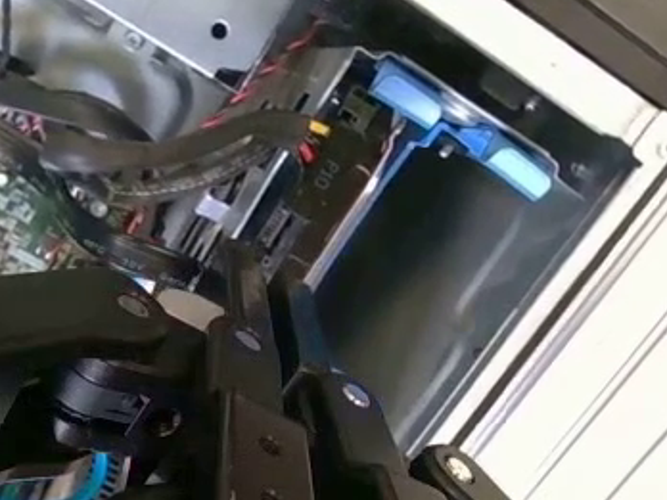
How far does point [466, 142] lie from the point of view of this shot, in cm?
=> 20.7 centimetres
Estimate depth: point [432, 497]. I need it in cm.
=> 10.1 centimetres
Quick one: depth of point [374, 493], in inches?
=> 3.9 inches
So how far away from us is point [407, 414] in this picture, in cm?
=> 21.5 centimetres
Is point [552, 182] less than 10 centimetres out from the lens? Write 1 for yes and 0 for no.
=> 0
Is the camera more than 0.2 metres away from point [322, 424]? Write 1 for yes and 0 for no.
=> 0
